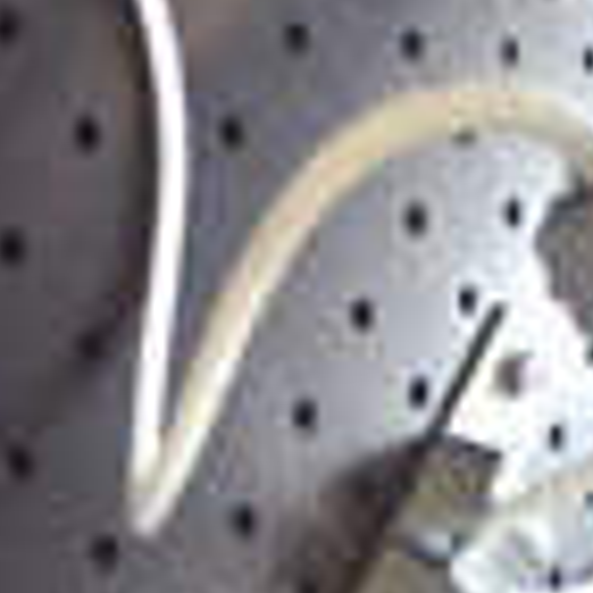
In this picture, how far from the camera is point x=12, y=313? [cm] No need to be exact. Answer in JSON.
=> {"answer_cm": 18}
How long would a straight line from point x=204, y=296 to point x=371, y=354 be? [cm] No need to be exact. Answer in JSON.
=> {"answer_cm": 5}
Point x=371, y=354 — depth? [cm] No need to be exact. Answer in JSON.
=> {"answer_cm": 23}
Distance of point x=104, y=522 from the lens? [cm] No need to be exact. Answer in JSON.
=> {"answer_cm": 19}
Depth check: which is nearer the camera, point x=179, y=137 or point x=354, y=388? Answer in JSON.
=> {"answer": "point x=179, y=137"}
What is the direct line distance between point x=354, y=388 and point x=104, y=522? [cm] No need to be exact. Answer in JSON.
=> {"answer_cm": 7}
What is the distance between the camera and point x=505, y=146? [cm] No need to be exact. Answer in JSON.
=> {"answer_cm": 24}
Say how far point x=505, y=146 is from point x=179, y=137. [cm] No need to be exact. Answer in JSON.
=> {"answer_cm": 10}
